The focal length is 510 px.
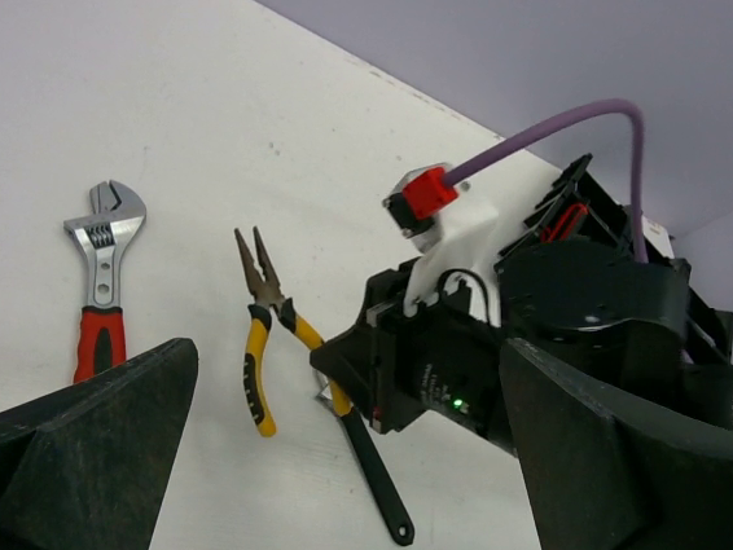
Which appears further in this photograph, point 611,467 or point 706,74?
point 706,74

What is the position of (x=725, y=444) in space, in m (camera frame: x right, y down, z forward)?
(0.050, 0.024, 0.069)

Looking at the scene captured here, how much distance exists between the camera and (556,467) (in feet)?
0.346

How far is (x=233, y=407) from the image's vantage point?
424mm

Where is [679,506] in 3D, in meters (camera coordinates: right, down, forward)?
(0.041, 0.030, 0.064)

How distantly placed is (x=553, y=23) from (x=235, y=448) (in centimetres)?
65.8

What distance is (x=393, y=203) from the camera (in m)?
0.254

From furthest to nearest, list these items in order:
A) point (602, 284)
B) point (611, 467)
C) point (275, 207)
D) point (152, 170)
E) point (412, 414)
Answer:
1. point (275, 207)
2. point (152, 170)
3. point (412, 414)
4. point (602, 284)
5. point (611, 467)

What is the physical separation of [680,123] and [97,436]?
0.933 meters

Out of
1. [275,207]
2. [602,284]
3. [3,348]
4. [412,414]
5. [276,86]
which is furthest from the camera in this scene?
[276,86]

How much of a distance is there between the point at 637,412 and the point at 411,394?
205 mm

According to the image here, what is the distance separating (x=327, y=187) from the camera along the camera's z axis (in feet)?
1.936

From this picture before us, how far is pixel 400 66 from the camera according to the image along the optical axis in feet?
2.462

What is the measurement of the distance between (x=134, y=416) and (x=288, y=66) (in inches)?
24.31

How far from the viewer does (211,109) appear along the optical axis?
1.825 ft

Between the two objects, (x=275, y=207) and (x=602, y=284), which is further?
(x=275, y=207)

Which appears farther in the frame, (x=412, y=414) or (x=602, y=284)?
(x=412, y=414)

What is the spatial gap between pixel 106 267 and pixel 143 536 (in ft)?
1.156

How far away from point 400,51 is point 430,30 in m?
0.050

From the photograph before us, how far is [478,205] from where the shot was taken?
10.12 inches

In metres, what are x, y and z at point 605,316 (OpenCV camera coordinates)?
(0.089, 0.015, 0.186)

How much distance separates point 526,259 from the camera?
0.708ft

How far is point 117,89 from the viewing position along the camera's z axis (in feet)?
1.662
